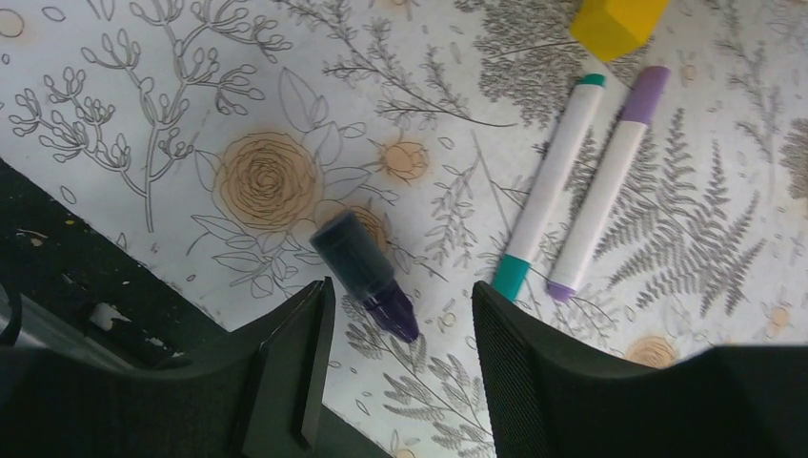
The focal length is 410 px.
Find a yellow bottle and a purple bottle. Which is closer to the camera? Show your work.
Yellow bottle: pixel (616, 23), depth ≈ 17.2 cm
Purple bottle: pixel (343, 243), depth ≈ 15.2 cm
Compare the depths: 15.2 < 17.2
Closer: purple bottle
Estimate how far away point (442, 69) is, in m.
0.177
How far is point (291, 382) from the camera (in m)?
0.095
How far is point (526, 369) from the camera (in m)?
0.080
